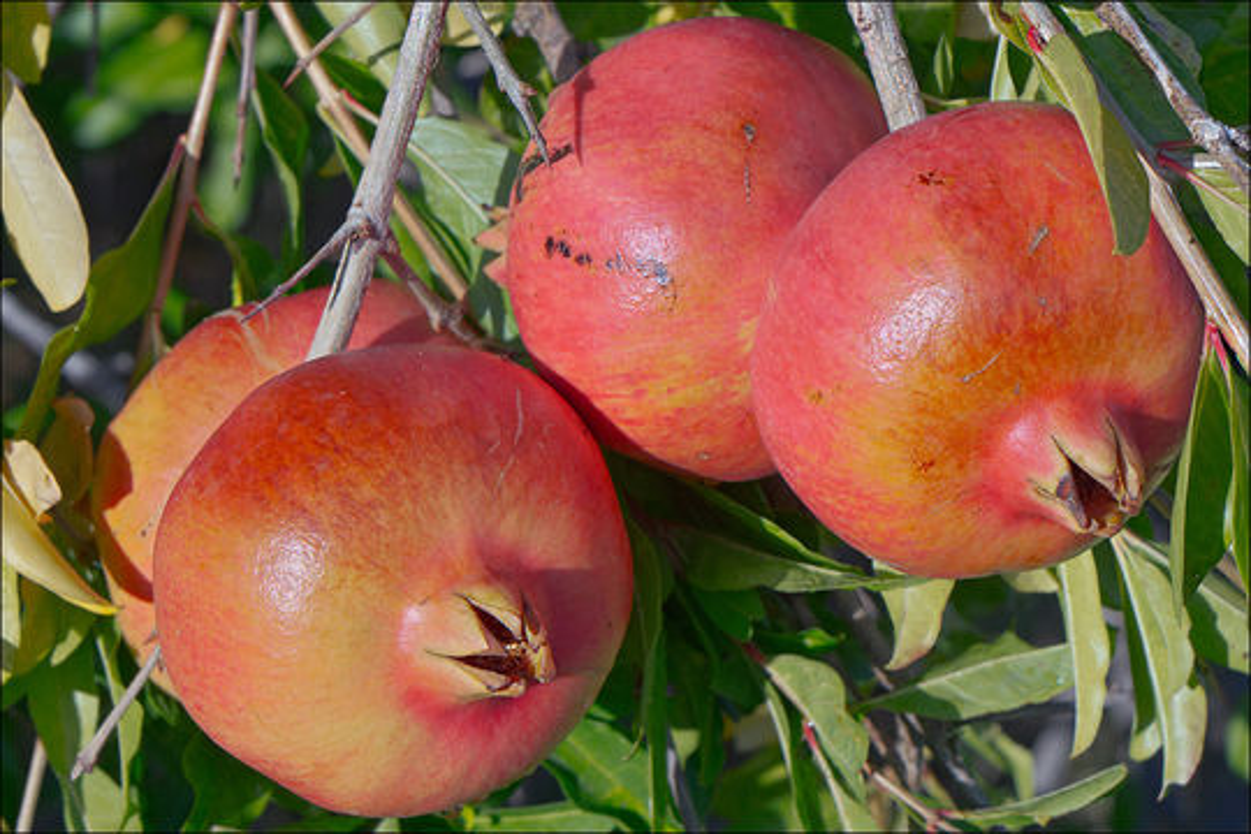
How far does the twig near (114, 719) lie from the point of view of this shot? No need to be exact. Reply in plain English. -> It's about 37 centimeters away.
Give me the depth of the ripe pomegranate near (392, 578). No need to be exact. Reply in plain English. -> The camera is 35 centimeters from the ripe pomegranate near (392, 578).
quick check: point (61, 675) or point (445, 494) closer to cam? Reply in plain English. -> Point (445, 494) is the nearer one.
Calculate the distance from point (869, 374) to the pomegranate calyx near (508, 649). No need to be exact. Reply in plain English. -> Roughly 8 centimeters in a straight line.
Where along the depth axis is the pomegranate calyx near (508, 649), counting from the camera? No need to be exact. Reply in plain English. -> Roughly 35 centimeters from the viewpoint.
